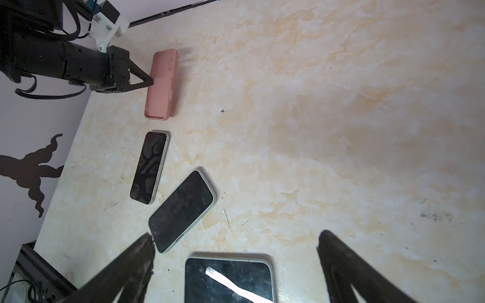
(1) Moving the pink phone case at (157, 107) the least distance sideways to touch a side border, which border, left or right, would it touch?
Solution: left
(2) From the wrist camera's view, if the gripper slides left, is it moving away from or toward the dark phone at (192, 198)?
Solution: toward
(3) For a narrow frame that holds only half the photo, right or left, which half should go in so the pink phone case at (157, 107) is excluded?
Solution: right
